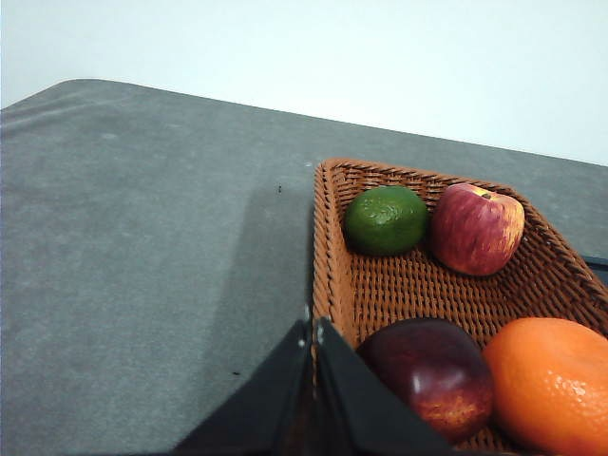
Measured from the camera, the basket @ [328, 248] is 27.2 cm away.
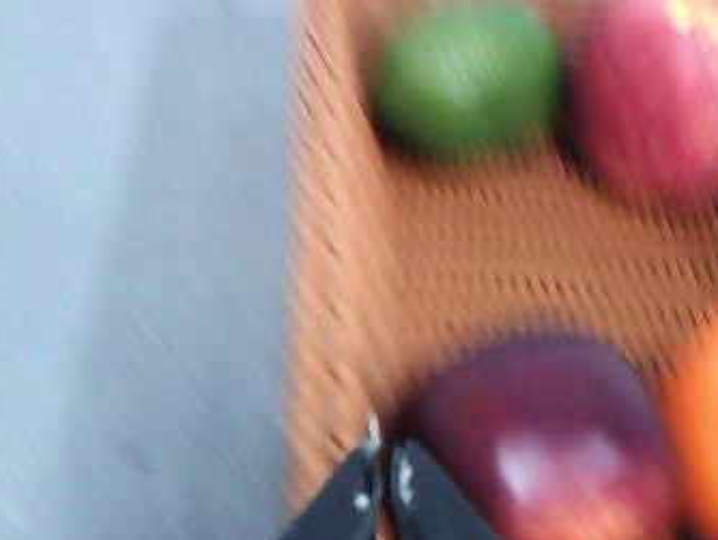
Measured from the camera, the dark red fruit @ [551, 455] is 20.4 cm away.
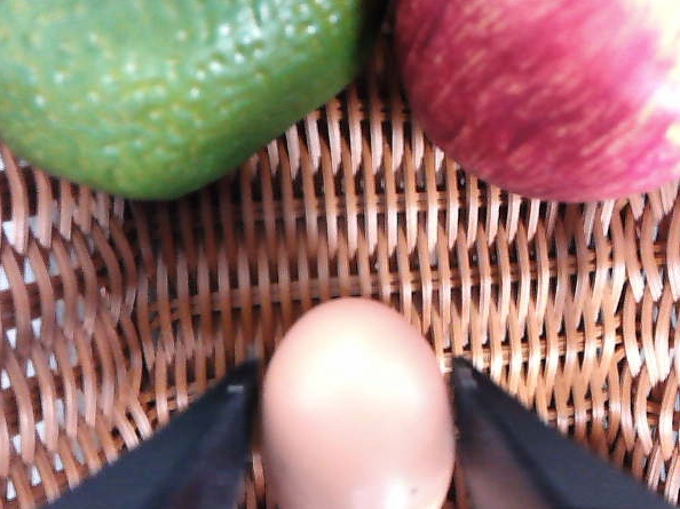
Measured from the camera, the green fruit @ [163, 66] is 7.8 cm away.
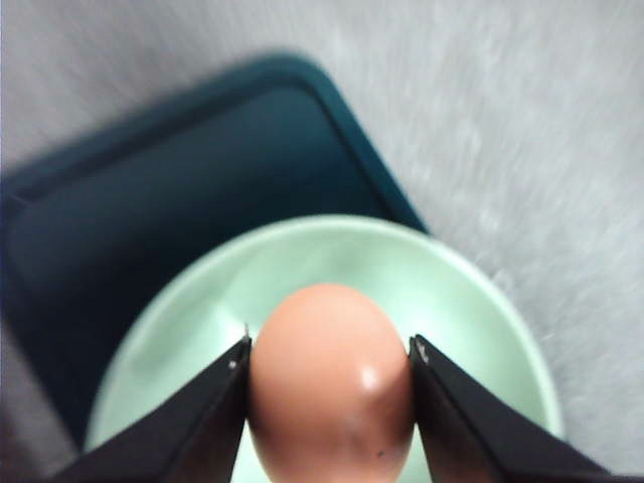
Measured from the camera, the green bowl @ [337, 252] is 15.7 cm away.
